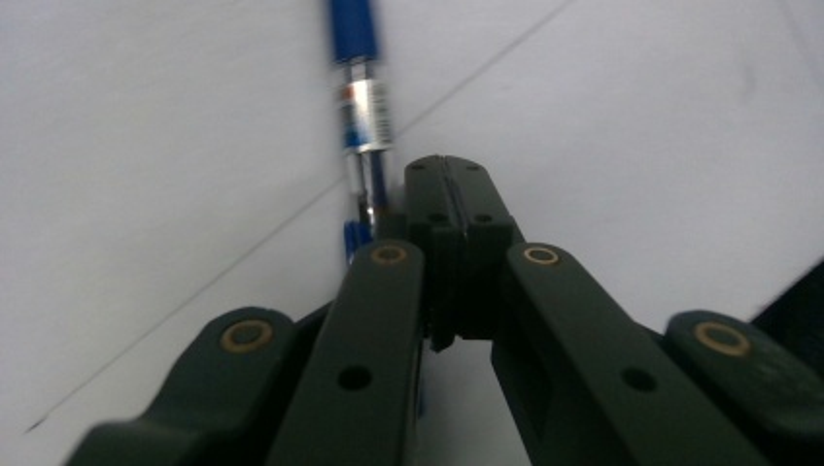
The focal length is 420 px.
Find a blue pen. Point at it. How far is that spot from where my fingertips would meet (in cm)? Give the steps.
Where the fingertips would meet: pixel (430, 215), depth ≈ 10.8 cm
Blue pen: pixel (368, 133), depth ≈ 9.6 cm
Forward = object depth − fingertip depth = 9.6 − 10.8 = -1.2 cm
Right of the fingertips ≈ -1.5 cm
Down from the fingertips ≈ -1.8 cm
Distance = √(forward² + right² + down²) = √((-1.2)² + (-1.5)² + (-1.8)²) = 2.6 cm
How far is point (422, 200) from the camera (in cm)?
8.4
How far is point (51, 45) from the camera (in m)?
0.091
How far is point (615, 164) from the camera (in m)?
0.114
